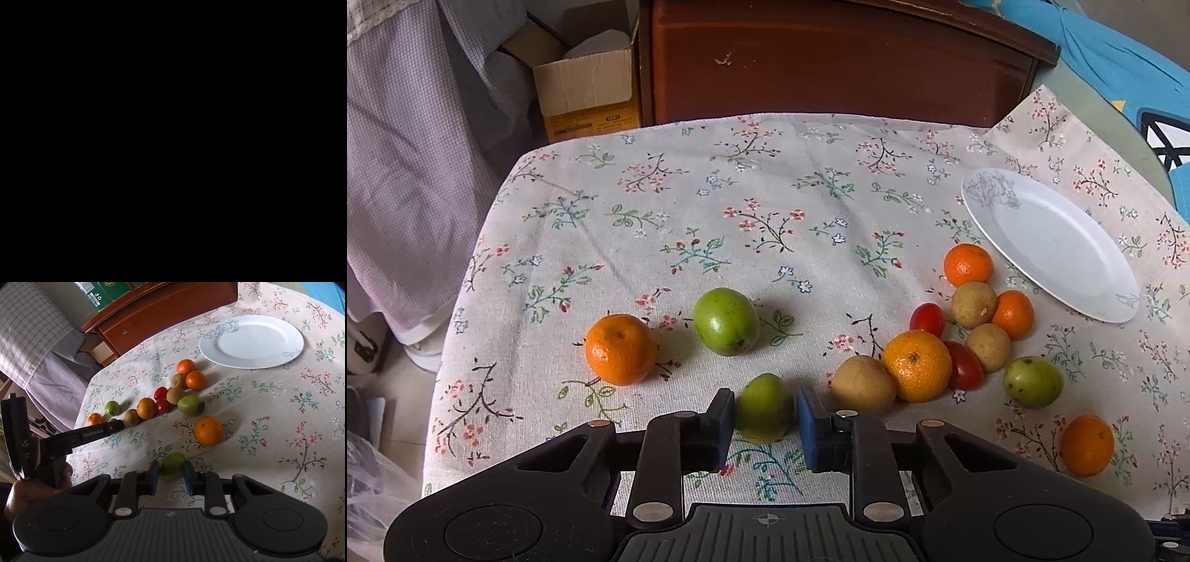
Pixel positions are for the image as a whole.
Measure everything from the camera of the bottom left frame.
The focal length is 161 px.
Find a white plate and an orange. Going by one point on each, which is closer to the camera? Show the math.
White plate: at (251, 340), depth ~ 24.4 cm
Orange: at (208, 431), depth ~ 16.8 cm
Compare the depths: 16.8 < 24.4
Closer: orange
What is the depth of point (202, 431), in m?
0.172
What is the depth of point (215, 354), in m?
0.253
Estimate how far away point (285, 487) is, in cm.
11.8
